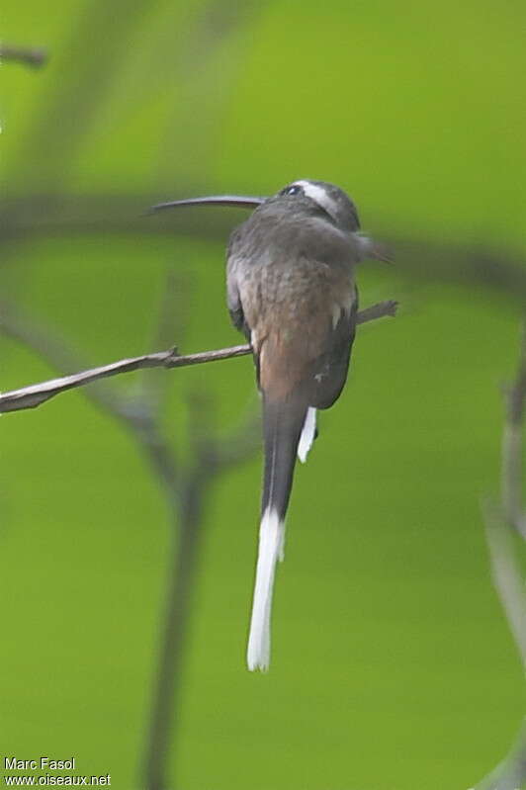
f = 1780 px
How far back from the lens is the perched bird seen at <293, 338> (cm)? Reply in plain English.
Looks like 44.8 centimetres.

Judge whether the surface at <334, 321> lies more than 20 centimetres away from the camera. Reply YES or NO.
YES

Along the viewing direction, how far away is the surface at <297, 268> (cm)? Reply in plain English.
About 44.4 centimetres from the camera.

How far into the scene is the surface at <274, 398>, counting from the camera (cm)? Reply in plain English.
I'd say 44.4 centimetres.

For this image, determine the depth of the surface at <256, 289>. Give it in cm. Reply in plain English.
It's about 45.8 centimetres away.

